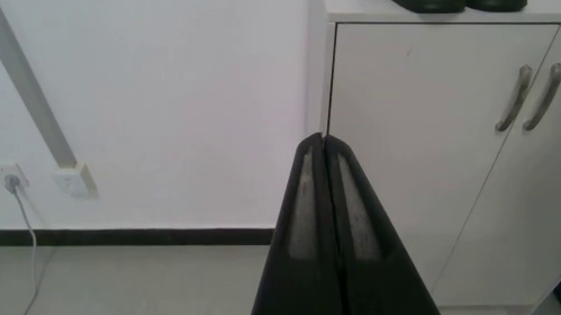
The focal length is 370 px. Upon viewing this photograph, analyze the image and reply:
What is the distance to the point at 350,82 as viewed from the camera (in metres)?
0.48

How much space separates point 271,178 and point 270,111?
215mm

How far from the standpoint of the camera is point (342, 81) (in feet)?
1.58

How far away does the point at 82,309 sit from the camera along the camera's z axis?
1.03 meters

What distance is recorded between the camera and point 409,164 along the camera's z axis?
58.2 centimetres

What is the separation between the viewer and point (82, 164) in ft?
3.19

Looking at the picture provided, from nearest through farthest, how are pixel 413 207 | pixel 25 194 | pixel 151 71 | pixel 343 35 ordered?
1. pixel 343 35
2. pixel 413 207
3. pixel 151 71
4. pixel 25 194

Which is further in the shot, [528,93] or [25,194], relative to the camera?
[25,194]

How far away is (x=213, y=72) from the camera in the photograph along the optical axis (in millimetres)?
818

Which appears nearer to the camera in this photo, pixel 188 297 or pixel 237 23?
pixel 237 23

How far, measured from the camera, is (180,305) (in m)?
1.04

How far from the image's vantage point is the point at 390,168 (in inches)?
23.05

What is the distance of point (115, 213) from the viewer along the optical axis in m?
1.09

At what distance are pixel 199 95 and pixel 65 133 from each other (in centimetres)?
36.0

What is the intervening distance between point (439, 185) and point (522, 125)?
156 millimetres

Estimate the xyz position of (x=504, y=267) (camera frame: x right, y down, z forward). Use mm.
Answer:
(499, 245, 788)

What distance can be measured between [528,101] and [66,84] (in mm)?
905

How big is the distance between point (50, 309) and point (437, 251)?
1.05 metres

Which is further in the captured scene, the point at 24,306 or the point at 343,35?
the point at 24,306

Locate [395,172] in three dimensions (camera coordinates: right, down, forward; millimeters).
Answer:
(187, 25, 592)

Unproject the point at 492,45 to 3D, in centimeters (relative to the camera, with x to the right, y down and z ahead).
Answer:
(27.4, -14.4, 46.0)

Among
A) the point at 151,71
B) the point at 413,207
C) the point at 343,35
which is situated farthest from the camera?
the point at 151,71

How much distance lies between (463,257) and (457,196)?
0.20m
